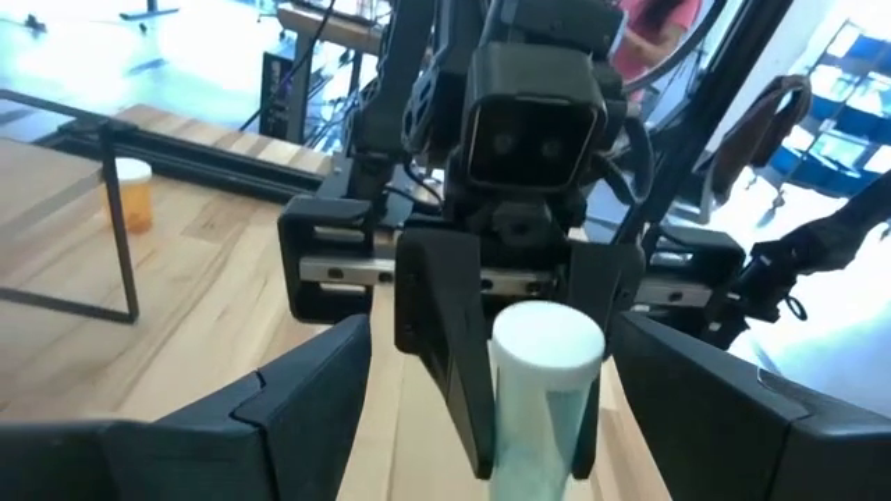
From the camera, how far is the small bottle at pixel (546, 334), in centimetres? Answer in a sentence.
From the viewpoint of this photo, the small bottle at pixel (546, 334) is 10.7 centimeters away.

How far left or right of the fingertips is the small bottle at pixel (546, 334), in centimetres? Answer in a sentence.
To be in line with the small bottle at pixel (546, 334), the fingertips should slide 1.3 centimeters to the right.

